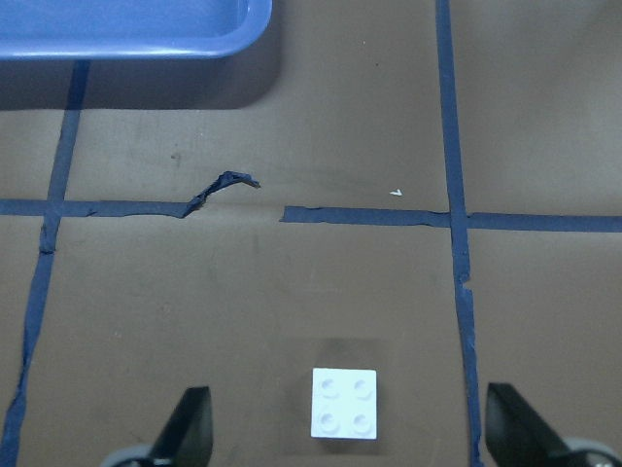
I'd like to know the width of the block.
1.2 inches
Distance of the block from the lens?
8.6 inches
